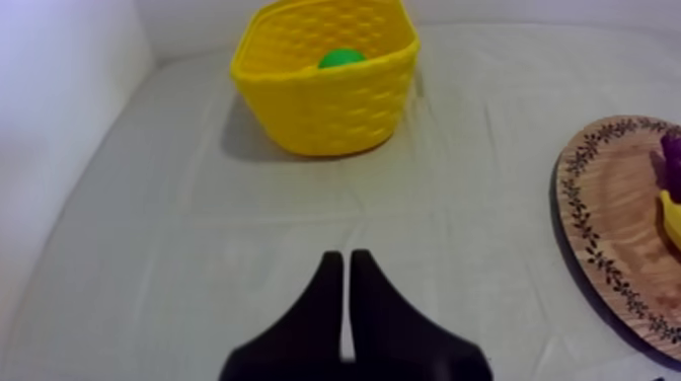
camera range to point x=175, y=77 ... 67.8 cm
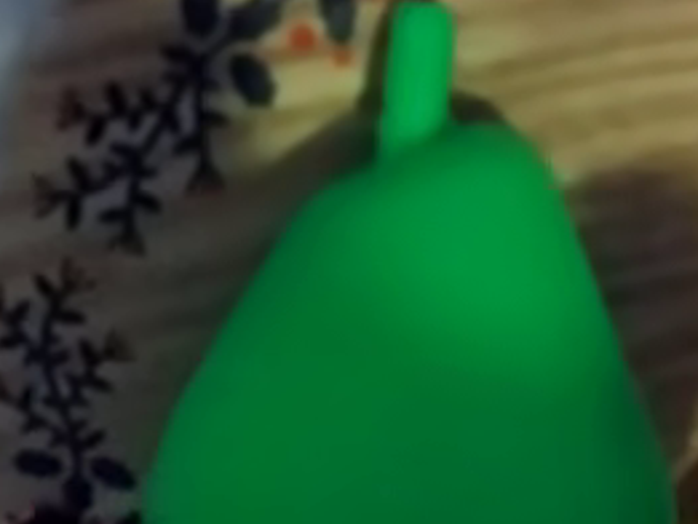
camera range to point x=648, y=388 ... 16.4 cm
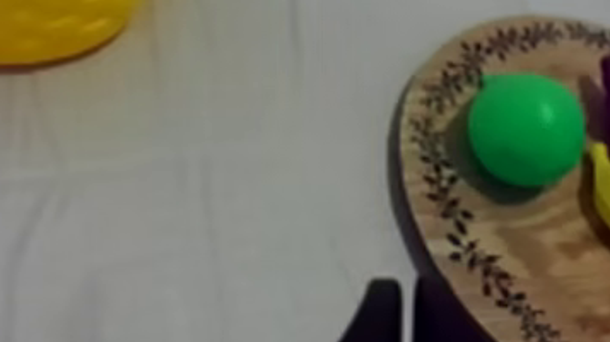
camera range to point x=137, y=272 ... 32.9 cm
